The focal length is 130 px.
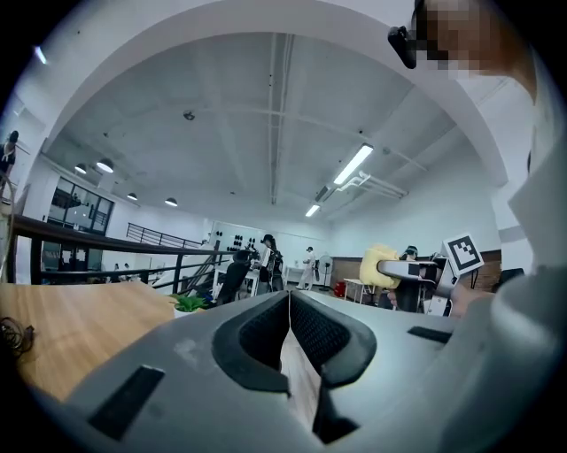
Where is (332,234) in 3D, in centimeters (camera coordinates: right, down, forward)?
(205.6, 39.9, 570.4)

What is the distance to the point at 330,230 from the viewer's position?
5.815 m

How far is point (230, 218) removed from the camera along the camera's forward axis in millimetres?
5676

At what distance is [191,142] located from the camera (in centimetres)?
277.6

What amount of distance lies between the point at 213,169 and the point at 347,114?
13.517 feet

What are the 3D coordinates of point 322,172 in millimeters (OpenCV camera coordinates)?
(956, -1405, 3349)

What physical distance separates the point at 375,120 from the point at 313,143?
1250 mm

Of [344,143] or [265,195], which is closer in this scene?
[344,143]

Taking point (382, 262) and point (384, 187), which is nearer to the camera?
point (382, 262)

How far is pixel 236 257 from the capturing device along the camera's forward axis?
1.412 metres

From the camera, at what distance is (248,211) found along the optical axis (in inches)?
230.95

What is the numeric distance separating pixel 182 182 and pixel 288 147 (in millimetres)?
5133

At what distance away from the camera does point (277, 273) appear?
227.8 centimetres

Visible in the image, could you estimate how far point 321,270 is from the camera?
16.879ft

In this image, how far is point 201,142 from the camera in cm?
279.2

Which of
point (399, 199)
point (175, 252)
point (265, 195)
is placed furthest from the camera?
point (265, 195)

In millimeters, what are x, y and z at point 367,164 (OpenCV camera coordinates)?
(1810, -1380, 2568)

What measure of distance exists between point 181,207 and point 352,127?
6956mm

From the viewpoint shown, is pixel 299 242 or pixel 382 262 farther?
pixel 299 242

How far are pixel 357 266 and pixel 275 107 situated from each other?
4.448m

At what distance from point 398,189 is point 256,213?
16.823ft

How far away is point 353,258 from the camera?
12.966ft

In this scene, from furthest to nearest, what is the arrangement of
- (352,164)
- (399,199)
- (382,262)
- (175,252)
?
(399,199)
(352,164)
(175,252)
(382,262)
